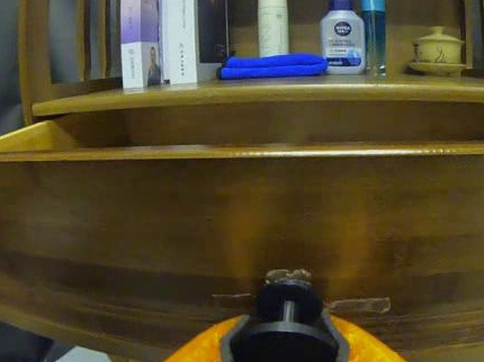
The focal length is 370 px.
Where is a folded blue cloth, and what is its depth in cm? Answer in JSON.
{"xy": [275, 62], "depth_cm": 43.1}
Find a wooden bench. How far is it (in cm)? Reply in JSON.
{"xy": [308, 92], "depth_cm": 26.6}
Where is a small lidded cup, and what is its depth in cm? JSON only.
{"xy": [439, 51], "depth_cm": 45.9}
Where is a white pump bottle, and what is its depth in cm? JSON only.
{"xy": [272, 14], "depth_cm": 46.3}
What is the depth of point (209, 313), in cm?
14.9
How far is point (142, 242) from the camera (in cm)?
13.9
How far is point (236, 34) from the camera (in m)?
0.562
